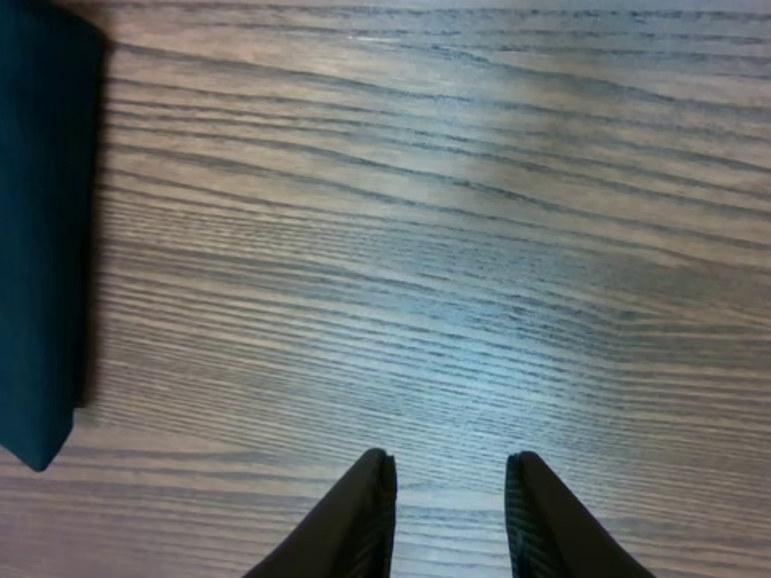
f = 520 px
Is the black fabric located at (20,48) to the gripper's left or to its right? left
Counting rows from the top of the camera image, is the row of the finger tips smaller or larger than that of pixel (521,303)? larger
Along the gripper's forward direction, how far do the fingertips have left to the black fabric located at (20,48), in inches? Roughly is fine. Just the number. 4
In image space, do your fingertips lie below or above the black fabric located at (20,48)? below
